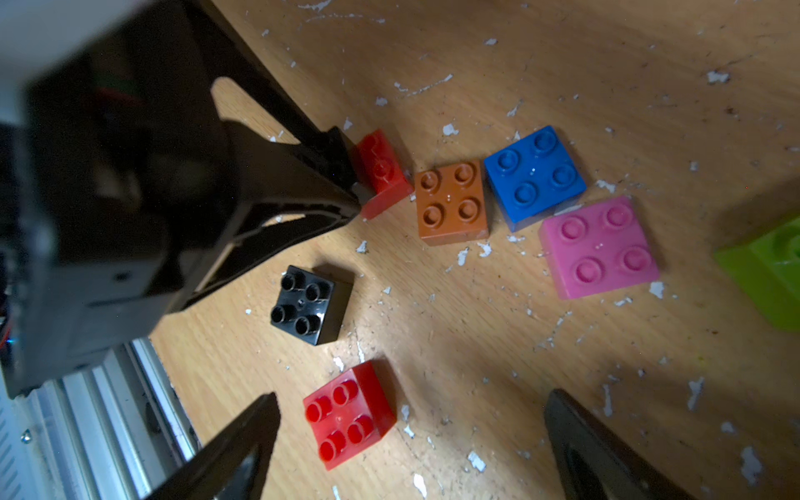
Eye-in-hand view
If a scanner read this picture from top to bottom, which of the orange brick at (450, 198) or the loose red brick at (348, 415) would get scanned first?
The orange brick

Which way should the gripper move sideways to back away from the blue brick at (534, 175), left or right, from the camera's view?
Left

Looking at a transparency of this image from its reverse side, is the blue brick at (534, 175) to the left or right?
Left

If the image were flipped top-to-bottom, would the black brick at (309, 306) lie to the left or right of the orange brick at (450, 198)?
Left

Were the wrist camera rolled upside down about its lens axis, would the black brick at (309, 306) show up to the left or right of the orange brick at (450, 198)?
Right

